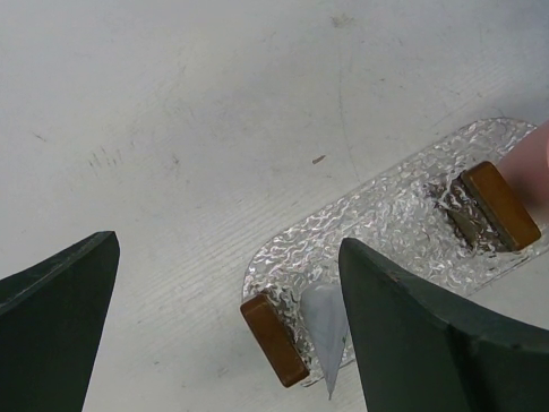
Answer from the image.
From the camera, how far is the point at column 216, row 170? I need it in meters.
0.388

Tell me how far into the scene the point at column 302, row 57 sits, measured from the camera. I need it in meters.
0.399

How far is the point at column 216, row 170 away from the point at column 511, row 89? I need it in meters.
0.260

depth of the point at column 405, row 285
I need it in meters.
0.101

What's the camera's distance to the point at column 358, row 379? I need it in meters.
0.362

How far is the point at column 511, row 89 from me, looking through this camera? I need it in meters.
0.388

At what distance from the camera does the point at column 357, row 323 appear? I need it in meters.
0.128

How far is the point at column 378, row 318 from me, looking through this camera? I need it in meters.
0.109

